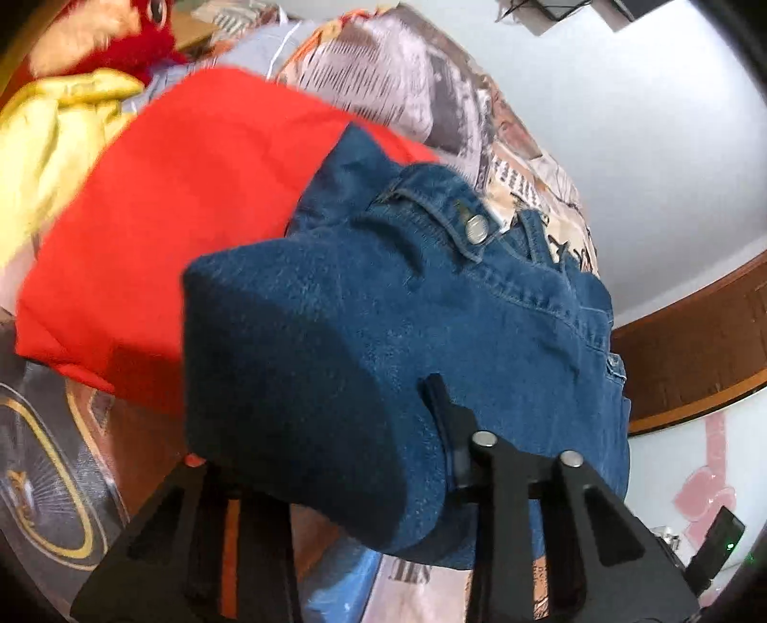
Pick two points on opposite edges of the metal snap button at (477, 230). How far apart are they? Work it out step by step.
Real size ≈ 1.6 cm
Edge pixels: (475, 215), (479, 244)
Apparent size = √((479 − 475)² + (244 − 215)²) = 29 px
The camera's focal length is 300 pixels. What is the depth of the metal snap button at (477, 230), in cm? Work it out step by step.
Depth = focal length × real size / apparent size = 300 × 1.6 / 29 = 16.6 cm
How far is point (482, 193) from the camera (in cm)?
38.5
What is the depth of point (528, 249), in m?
0.233
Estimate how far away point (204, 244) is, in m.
0.106
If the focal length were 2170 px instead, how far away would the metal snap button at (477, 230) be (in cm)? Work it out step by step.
Depth = focal length × real size / apparent size = 2170 × 1.6 / 29 = 119.7 cm
